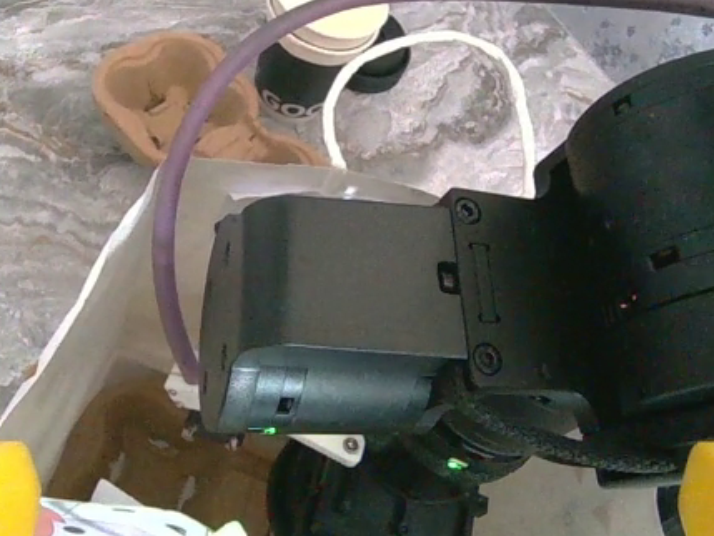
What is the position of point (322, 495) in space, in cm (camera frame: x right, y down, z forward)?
(-1.3, 8.4, 24.5)

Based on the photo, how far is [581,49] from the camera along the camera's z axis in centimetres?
73.2

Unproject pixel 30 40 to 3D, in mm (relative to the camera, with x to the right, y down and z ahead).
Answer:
(-260, -181, 505)

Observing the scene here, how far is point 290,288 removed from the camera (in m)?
0.142

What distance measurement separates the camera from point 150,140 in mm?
455

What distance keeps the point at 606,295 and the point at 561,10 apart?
2.377 ft

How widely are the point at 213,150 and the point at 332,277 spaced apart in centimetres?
33.9

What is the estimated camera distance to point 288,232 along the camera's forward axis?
0.147 meters

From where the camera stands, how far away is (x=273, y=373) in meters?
0.150

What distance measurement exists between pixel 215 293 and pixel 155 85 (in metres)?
0.374

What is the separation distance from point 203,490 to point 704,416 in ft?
1.162

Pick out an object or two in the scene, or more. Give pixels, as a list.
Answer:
- bag (84, 342)

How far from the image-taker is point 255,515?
404 mm

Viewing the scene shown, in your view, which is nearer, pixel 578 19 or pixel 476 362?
pixel 476 362

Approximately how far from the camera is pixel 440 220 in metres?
0.163

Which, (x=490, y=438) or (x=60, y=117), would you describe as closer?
(x=490, y=438)

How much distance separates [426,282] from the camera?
0.154 metres

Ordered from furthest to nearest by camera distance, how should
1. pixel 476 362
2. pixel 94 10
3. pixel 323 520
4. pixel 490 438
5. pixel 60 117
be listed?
1. pixel 94 10
2. pixel 60 117
3. pixel 323 520
4. pixel 490 438
5. pixel 476 362
